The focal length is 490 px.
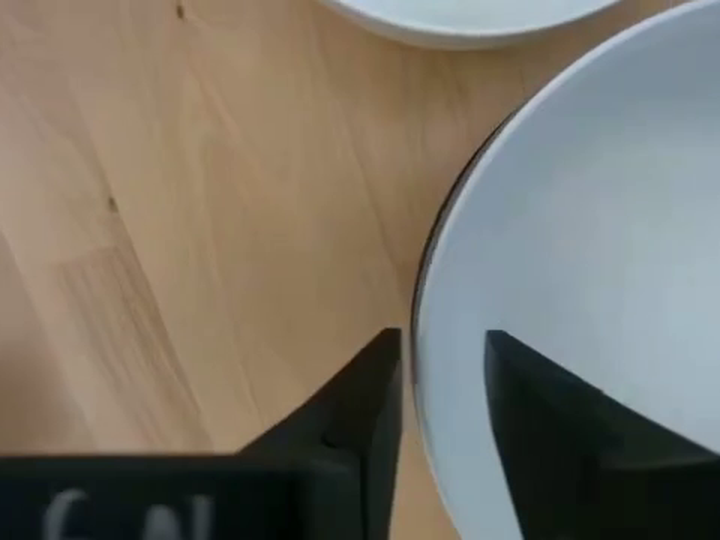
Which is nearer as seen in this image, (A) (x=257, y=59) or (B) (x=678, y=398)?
(B) (x=678, y=398)

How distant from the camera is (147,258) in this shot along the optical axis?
20.4 cm

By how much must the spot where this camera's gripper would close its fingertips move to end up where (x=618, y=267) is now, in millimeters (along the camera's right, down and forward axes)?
(53, -19, 25)

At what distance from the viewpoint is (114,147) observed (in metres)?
0.199

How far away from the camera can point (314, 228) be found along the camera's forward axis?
0.194 meters

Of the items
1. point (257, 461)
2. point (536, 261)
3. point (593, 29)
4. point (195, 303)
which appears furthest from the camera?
point (195, 303)

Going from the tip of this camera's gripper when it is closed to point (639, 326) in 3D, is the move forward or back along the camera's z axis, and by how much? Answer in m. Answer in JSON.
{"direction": "forward", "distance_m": 0.028}

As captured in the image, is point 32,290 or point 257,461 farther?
point 32,290

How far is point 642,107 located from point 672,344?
70 mm

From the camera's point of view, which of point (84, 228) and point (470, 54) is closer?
point (470, 54)

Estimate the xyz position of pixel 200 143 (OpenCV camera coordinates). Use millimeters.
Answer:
(-61, -49, 195)

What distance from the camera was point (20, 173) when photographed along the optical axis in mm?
204

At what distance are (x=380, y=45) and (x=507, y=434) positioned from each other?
5.86 inches

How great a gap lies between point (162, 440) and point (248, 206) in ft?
0.347

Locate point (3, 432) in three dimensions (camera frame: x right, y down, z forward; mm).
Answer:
(-150, 69, 221)

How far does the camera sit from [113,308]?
0.683 feet

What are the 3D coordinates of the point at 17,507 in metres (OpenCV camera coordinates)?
(-0.025, 0.017, 0.038)

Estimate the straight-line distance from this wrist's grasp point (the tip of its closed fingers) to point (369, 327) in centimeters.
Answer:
9.1

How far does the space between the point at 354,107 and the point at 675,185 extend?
0.374 ft

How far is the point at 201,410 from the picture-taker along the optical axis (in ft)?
0.688

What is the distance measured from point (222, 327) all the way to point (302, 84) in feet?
0.331

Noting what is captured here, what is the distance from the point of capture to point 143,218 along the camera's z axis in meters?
0.202

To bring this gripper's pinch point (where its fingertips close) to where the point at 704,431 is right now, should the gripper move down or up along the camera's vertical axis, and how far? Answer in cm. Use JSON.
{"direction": "down", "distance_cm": 3.0}

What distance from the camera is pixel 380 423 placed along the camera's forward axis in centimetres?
6.6

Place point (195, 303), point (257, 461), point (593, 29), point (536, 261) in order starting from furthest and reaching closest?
point (195, 303)
point (593, 29)
point (536, 261)
point (257, 461)

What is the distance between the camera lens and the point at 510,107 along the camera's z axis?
0.591 feet

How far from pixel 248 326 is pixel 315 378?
0.114ft
